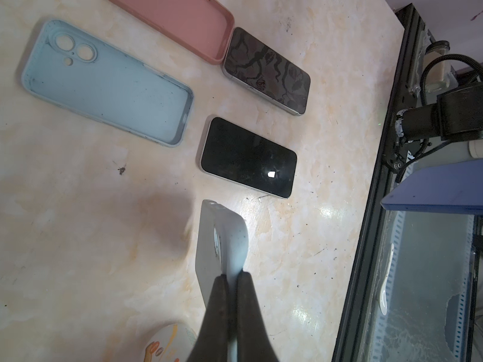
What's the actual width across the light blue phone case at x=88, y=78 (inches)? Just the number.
3.1
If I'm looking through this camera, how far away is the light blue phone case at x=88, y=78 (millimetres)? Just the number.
212
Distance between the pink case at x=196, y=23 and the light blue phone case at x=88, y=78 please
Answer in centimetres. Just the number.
14.9
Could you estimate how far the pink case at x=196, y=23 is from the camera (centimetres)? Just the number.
26.6
